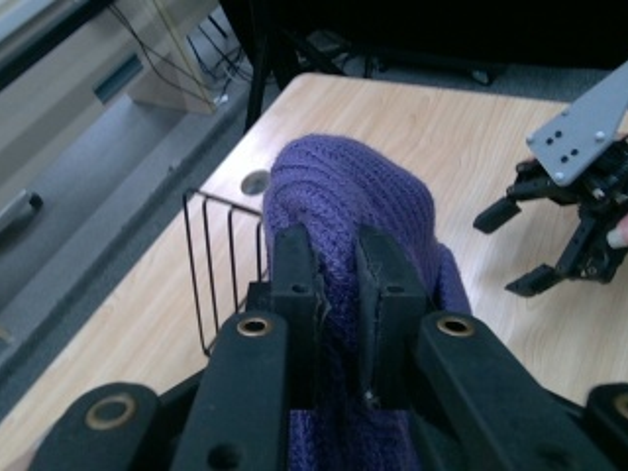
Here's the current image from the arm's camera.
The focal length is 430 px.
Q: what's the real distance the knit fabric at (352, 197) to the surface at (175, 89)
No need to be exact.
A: 74 inches
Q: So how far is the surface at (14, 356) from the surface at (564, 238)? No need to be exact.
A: 61 inches
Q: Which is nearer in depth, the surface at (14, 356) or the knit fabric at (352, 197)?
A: the knit fabric at (352, 197)
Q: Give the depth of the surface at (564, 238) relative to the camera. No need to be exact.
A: 18 inches
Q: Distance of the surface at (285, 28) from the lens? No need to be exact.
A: 60 inches
